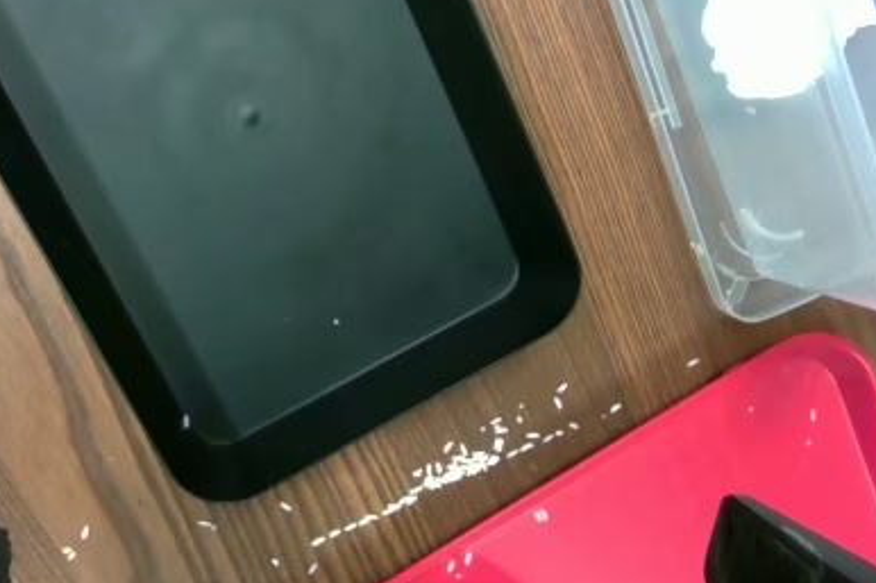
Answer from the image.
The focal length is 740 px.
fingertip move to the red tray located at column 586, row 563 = Right by 11.7 centimeters, then down by 22.6 centimeters, then forward by 20.1 centimeters.
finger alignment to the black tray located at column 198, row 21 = Left by 6.5 centimeters, then up by 3.2 centimeters.
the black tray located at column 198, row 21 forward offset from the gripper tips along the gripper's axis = 24.6 centimeters.
